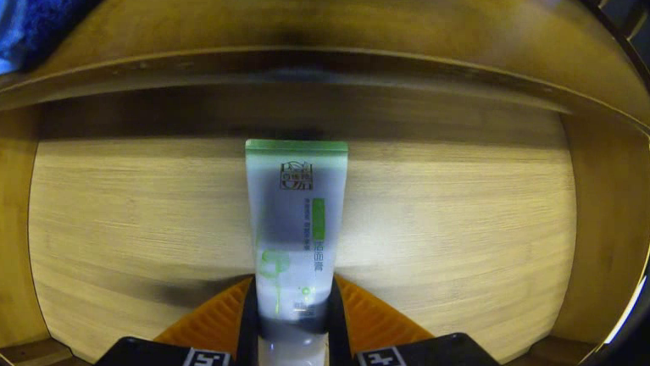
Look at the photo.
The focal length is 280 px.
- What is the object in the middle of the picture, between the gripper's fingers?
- A squeeze tube with Chinese writing
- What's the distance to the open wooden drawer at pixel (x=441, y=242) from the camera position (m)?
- About 0.163 m.
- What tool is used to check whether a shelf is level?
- A spirit level
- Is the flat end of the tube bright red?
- No, it's green.
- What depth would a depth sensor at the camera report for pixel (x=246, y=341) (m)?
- About 0.086 m.
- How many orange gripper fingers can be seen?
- Two
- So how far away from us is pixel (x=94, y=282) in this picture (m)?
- About 0.134 m.
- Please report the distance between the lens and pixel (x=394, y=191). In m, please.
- About 0.163 m.
